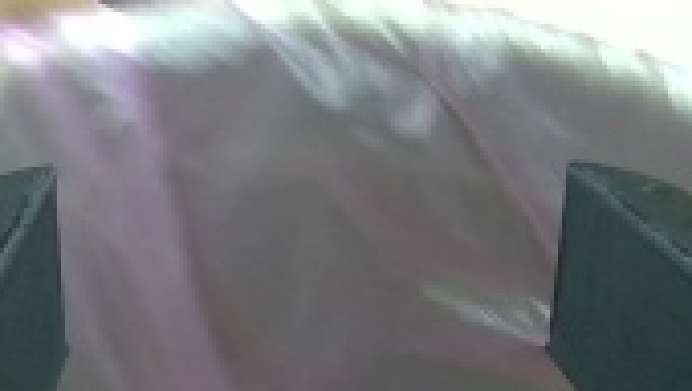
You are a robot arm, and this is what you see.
**Question:** What's the depth to the spot at 405,87, in millimetres? Roughly is fine.
**Answer:** Approx. 141 mm

**Question:** Checking: how far is the spot at 649,336 from my camera right now, in millimetres? Roughly is fine.
**Answer:** Approx. 89 mm

**Question:** Looking at this photo, what's the depth of the spot at 107,205, in millimetres? Roughly is fine.
**Answer:** Approx. 148 mm

**Question:** I want the one farther from the camera, the spot at 637,384 or the spot at 221,63.
**Answer:** The spot at 221,63

**Question:** Along the viewing direction, how far away is the spot at 14,128, in millimetres? Roughly is fine.
**Answer:** Approx. 131 mm

**Question:** what is distance between the spot at 14,128 and the spot at 637,384
In millimetres, please. Roughly is fine.
**Answer:** Approx. 93 mm

